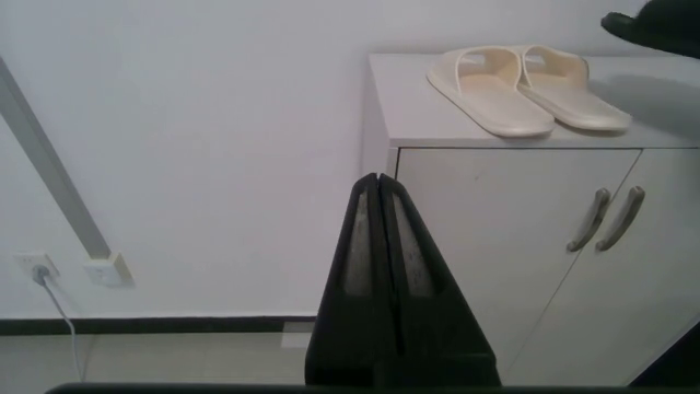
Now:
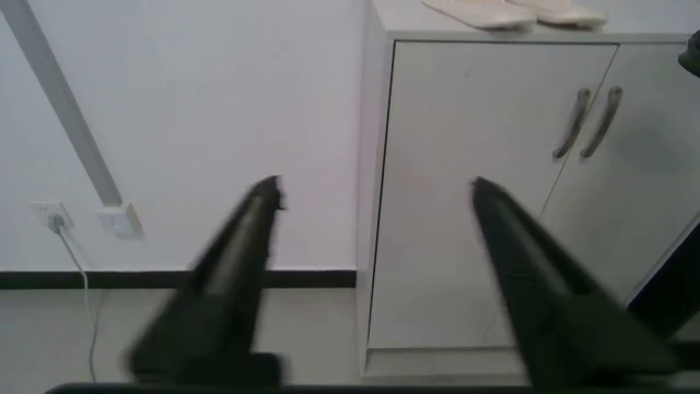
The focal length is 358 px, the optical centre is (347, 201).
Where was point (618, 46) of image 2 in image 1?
[641, 150]
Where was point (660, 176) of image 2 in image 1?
[679, 265]
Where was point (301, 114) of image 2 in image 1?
[298, 171]
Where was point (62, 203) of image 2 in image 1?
[47, 254]
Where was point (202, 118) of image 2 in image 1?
[194, 175]
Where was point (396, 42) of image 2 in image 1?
[401, 148]
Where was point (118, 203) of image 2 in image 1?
[106, 255]
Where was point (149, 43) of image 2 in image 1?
[137, 102]
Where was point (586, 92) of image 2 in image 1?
[605, 192]
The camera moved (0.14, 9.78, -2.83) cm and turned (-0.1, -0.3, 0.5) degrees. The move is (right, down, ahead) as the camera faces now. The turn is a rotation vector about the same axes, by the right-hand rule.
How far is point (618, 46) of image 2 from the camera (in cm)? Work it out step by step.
In image 1: (641, 150)
Lens distortion: small
With the camera's turn undone = (641, 150) rotated by (0.1, 0.3, -0.5) degrees = (644, 147)
Disparity in y = 147 - 46 = 101 px
Pixels from centre = 147 - 201 = -54 px
Depth = (focal length * move down - pixels from centre * move ahead) / disparity = (358 * 9.78 - (-54) * (-2.83)) / 101 = (3501.24 - 152.82) / 101 = 3348.42 / 101 = 33.2 cm
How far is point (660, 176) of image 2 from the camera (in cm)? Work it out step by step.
In image 1: (679, 265)
Lens distortion: small
With the camera's turn undone = (679, 265) rotated by (0.1, 0.3, -0.5) degrees = (683, 262)
Disparity in y = 262 - 176 = 86 px
Pixels from centre = 262 - 201 = 61 px
Depth = (focal length * move down - pixels from centre * move ahead) / disparity = (358 * 9.78 - 61 * (-2.83)) / 86 = (3501.24 - (-172.63)) / 86 = 3673.87 / 86 = 42.7 cm
